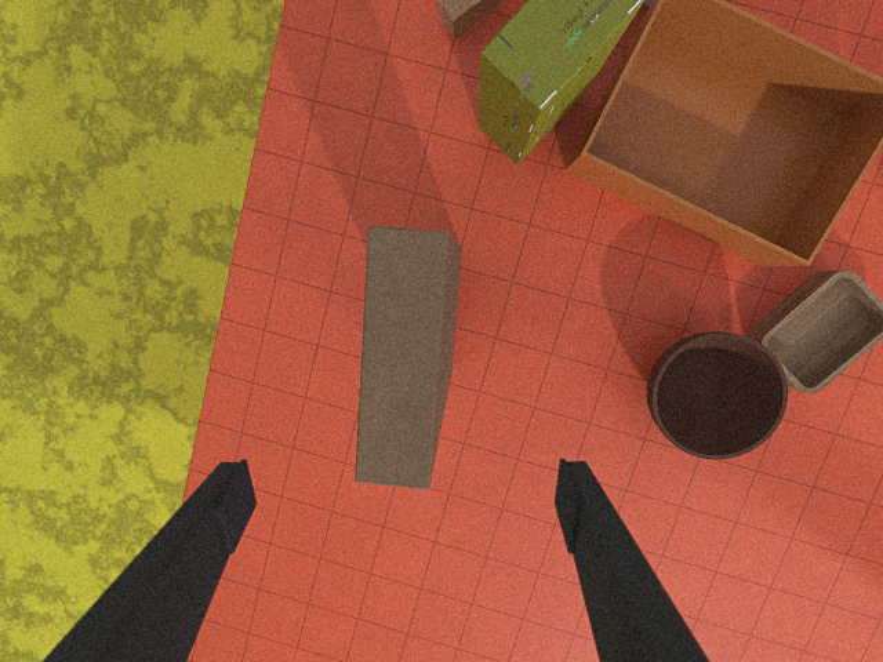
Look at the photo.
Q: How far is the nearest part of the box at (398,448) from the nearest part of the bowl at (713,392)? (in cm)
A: 13
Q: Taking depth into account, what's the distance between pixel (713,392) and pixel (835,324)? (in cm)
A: 9
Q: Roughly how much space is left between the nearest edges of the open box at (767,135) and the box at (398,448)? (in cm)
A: 9
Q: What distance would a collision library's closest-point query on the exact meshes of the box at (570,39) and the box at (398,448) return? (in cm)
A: 7
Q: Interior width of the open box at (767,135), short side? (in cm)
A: 10
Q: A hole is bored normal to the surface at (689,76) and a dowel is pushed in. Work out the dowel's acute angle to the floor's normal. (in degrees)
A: 0
